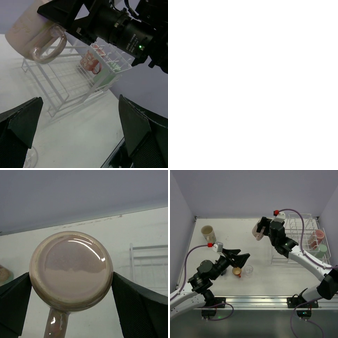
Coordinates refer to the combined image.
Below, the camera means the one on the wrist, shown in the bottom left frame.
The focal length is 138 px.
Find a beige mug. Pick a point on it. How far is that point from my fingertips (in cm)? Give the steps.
Where the fingertips would meet: at (71, 272), depth ≈ 14.9 cm
Beige mug: at (71, 269), depth ≈ 13.0 cm
Ahead = object depth − fingertip depth = 13.0 − 14.9 = -1.9 cm
Right of the fingertips ≈ 0.1 cm
Down from the fingertips ≈ -0.5 cm
Distance = √(ahead² + right² + down²) = √((-1.9)² + 0.1² + (-0.5)²) = 2.0 cm
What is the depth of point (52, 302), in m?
0.117
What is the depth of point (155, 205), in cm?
48.9
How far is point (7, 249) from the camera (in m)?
0.667
